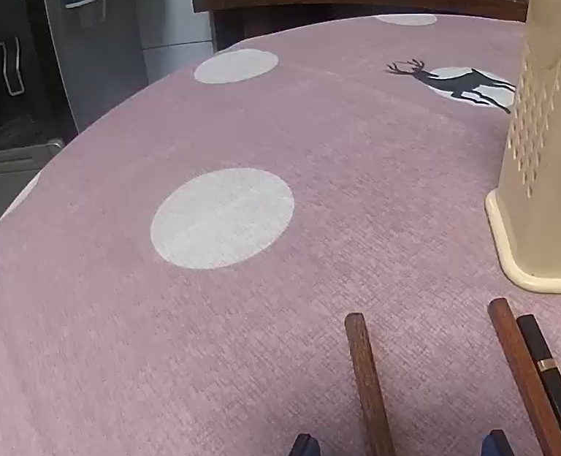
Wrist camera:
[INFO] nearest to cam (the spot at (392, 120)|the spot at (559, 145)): The spot at (559, 145).
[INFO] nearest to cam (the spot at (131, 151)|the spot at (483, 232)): The spot at (483, 232).
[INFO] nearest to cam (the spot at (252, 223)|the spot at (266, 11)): The spot at (252, 223).
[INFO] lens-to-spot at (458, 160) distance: 8.7 inches.
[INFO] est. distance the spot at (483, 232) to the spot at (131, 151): 8.3 inches.
